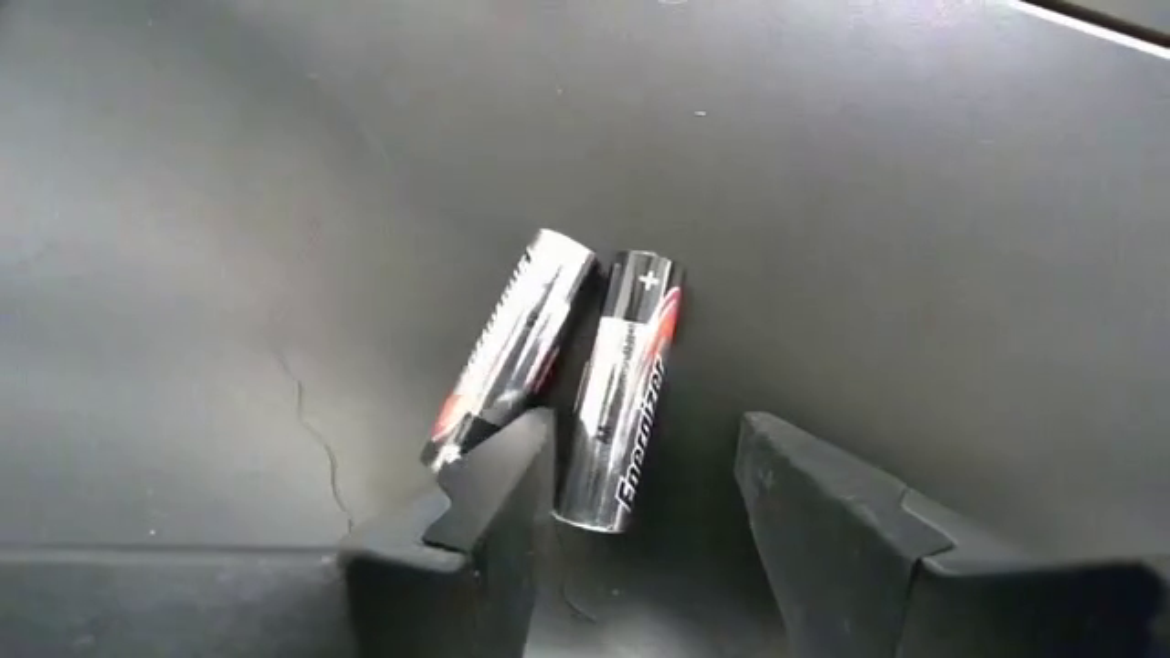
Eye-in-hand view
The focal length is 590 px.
What distance is the dark Energizer battery at [640, 311] from the camera at?
10.9cm
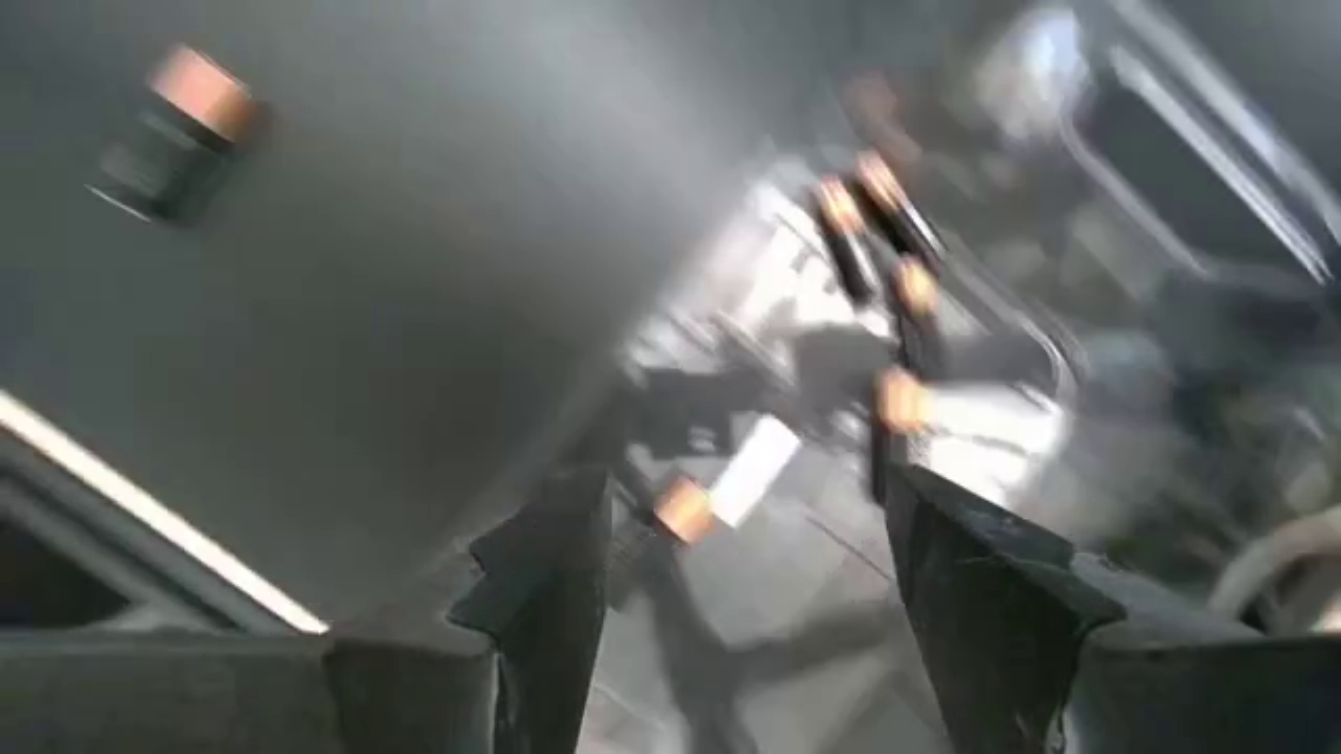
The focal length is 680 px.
What distance is the Duracell battery at [160, 164] from the camera at?
20.5cm
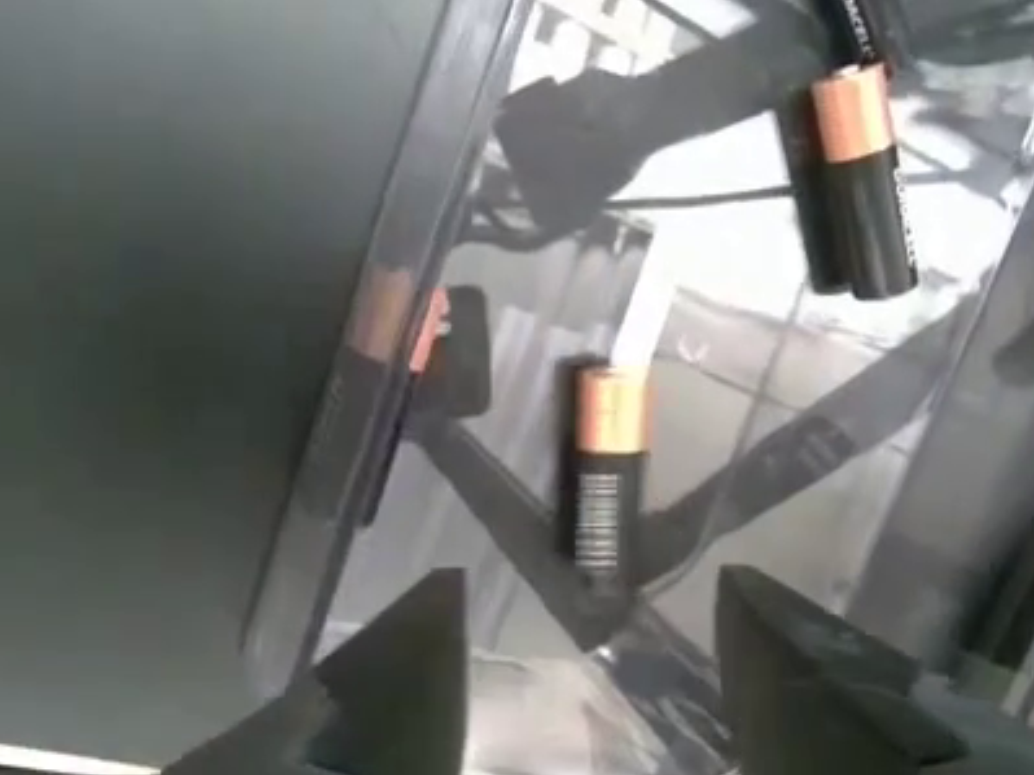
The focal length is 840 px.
What distance is the Duracell battery at [851, 94] from the camera at?
17.8cm
